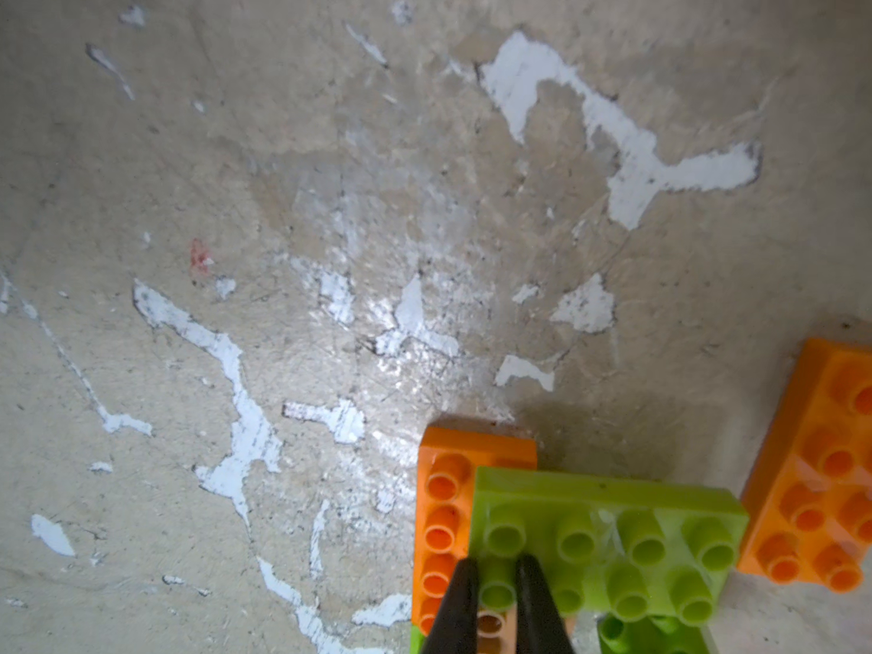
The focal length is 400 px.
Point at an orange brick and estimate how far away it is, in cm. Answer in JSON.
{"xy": [868, 404], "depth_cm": 9.2}
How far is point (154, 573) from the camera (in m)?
0.140
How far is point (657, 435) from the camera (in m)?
0.111
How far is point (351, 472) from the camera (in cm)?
12.1
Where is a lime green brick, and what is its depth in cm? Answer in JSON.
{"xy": [635, 545], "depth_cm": 8.9}
